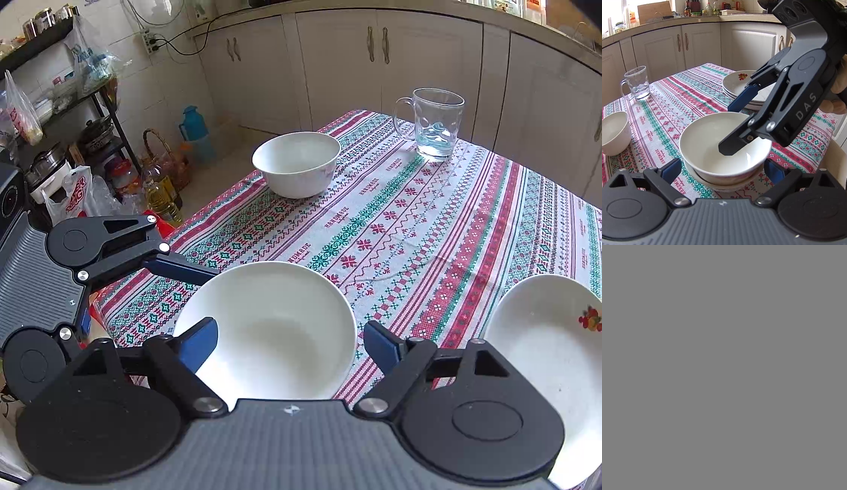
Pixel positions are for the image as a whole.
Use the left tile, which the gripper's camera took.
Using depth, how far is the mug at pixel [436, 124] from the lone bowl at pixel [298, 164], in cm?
21.2 cm
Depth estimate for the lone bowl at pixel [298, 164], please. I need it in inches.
14.9 in
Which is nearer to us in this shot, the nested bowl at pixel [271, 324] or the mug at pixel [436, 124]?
the nested bowl
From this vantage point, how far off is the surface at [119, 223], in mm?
175 mm
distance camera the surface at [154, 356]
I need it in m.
0.077 m
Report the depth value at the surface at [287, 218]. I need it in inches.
13.2 in
